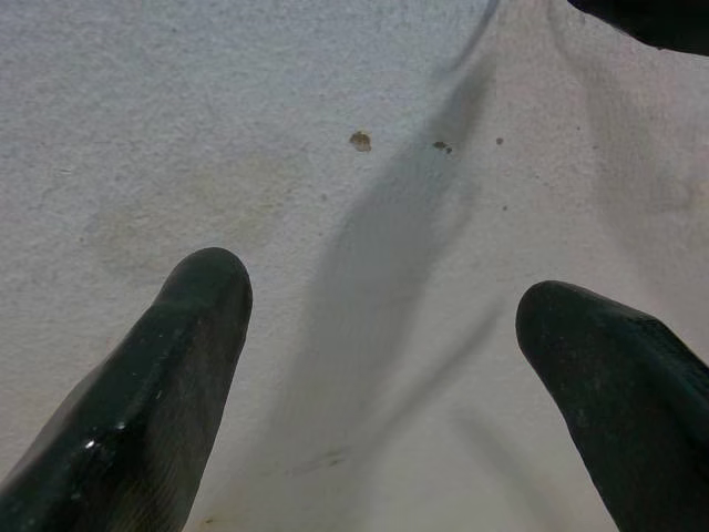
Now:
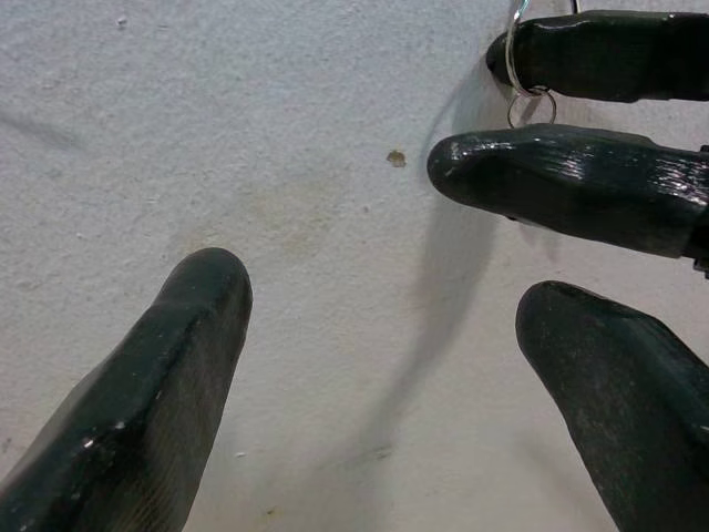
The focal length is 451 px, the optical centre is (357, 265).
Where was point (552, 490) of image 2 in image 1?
[507, 494]
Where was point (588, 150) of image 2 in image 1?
moved
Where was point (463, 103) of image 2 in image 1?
[438, 83]
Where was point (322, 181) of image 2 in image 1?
[275, 161]
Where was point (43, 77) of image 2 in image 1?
out of view
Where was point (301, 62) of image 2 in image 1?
[252, 18]
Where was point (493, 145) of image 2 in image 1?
moved
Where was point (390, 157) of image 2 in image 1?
[354, 140]
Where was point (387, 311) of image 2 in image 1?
[344, 310]
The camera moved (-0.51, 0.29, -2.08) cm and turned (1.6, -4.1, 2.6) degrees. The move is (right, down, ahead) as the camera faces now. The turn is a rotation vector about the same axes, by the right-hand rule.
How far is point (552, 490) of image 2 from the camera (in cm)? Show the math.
In image 1: (507, 494)
Lens distortion: small
Corrected for the turn = (507, 494) rotated by (-1.6, 4.1, -2.6) degrees = (557, 509)
Shift in y = 509 - 490 = 19 px
Pixels from centre = 509 - 265 = 244 px
Depth = (focal length × move down - pixels from centre × move ahead) / shift = (451 × 0.29 - 244 × (-2.08)) / 19 = (130.79 - (-507.52)) / 19 = 638.31 / 19 = 33.6 cm
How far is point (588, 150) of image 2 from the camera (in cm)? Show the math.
In image 1: it moved, so can't triangulate
Depth ≈ 10.5 cm
